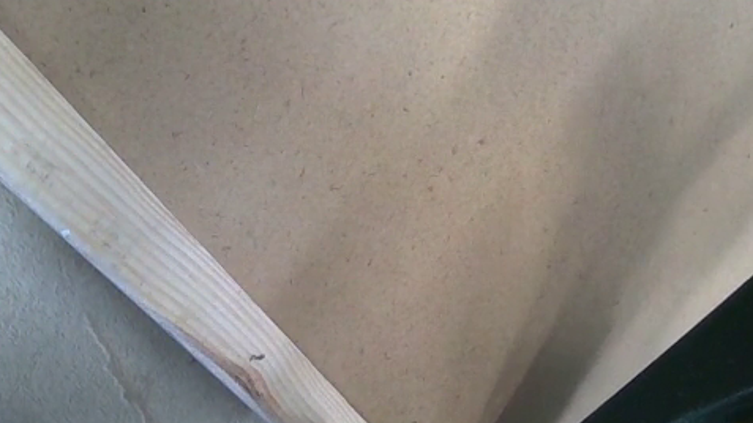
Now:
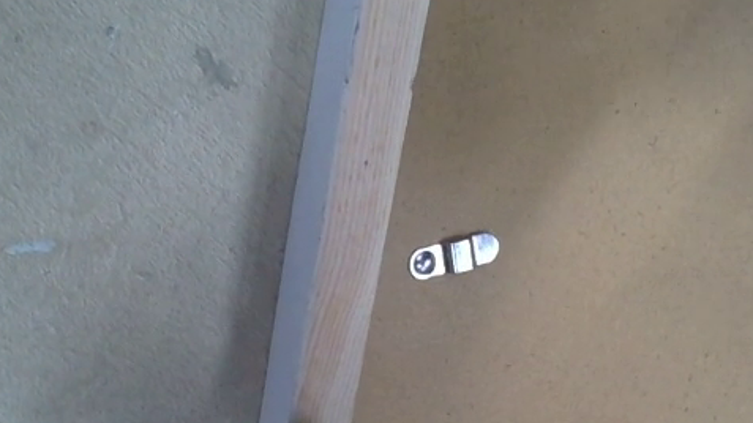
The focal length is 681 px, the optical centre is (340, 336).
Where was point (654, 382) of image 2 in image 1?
[592, 102]
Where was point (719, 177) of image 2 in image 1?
out of view
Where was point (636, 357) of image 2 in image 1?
[583, 60]
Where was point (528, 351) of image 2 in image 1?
out of view
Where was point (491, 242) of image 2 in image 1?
out of view
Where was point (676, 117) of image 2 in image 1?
out of view
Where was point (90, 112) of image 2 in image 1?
out of view
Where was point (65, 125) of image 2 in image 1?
out of view
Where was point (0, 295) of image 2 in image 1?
out of view
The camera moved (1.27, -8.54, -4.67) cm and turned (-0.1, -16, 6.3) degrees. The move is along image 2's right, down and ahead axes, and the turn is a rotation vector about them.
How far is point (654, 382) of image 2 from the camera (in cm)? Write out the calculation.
Match in image 1: (592, 102)
Lens distortion: small
Corrected for the turn = (592, 102) rotated by (0.1, 16, -6.3) degrees = (806, 22)
Disparity in y = 22 - 382 = -360 px
Pixels from centre = 22 - 336 = -314 px
Depth = (focal length · move down - pixels from centre · move ahead) / disparity = (681 · (-8.54) - (-314) · (-4.67)) / (-360) = (-5815.74 - 1466.38) / (-360) = -7282.12 / (-360) = 20.2 cm
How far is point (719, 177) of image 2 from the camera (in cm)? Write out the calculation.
Match in image 1: out of view, so can't triangulate
Depth ≈ 18.8 cm
